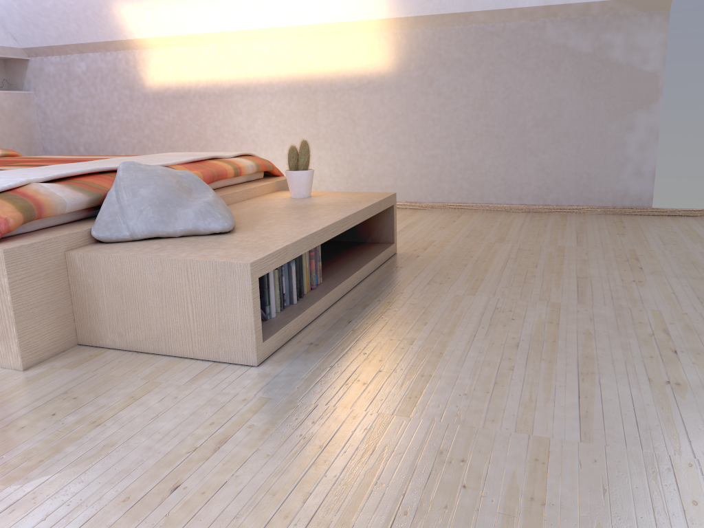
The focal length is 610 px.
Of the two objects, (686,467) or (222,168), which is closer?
(686,467)

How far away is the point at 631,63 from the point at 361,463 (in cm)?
347

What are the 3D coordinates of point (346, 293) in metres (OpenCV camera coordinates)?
(-0.02, 0.12, 2.42)

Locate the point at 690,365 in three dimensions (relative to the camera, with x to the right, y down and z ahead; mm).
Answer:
(927, 278, 1669)

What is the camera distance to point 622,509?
3.55 ft

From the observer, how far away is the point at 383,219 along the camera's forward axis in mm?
3039

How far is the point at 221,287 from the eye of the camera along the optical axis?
1713mm

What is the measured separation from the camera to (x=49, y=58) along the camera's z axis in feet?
17.1

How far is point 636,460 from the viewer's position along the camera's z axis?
1.23m

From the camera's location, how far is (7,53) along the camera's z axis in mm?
5084

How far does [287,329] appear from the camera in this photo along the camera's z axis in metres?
1.91

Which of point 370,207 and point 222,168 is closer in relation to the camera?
point 370,207

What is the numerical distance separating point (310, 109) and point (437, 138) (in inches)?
38.8

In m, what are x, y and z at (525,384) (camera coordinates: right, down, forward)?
(0.45, 0.31, 1.58)

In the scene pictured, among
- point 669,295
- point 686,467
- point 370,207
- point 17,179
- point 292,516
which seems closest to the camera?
point 292,516

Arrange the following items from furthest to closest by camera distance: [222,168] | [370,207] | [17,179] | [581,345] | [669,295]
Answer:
[222,168] → [370,207] → [669,295] → [17,179] → [581,345]

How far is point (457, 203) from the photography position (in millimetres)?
4329

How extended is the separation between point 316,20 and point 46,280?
10.2 feet

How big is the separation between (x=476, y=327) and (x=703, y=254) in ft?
5.14

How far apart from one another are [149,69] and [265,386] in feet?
13.3

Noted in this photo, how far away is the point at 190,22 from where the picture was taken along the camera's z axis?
14.9 feet

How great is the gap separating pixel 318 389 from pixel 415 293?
0.91 meters
